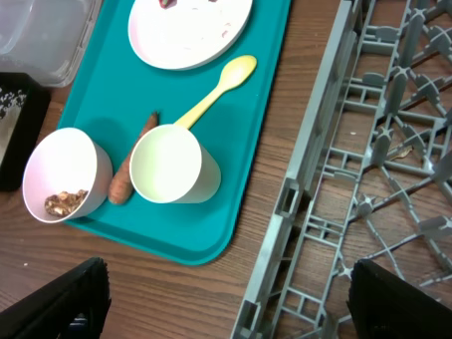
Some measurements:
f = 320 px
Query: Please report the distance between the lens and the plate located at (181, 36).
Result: I'd estimate 44.6 cm.
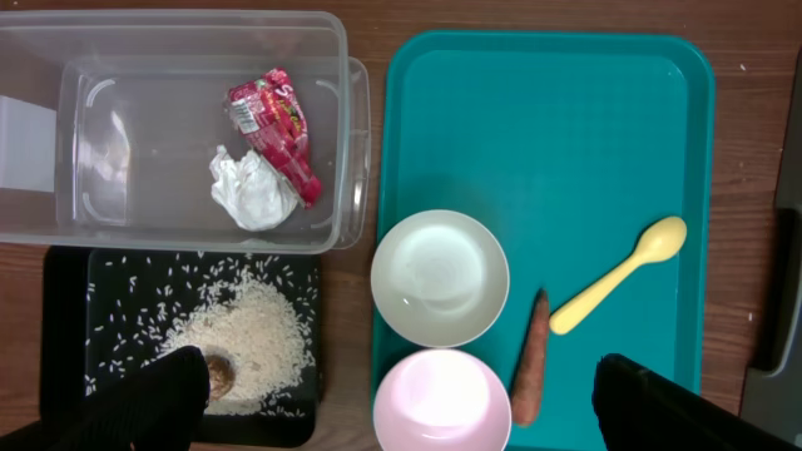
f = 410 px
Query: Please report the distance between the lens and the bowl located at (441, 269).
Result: I'd estimate 39.8 cm.
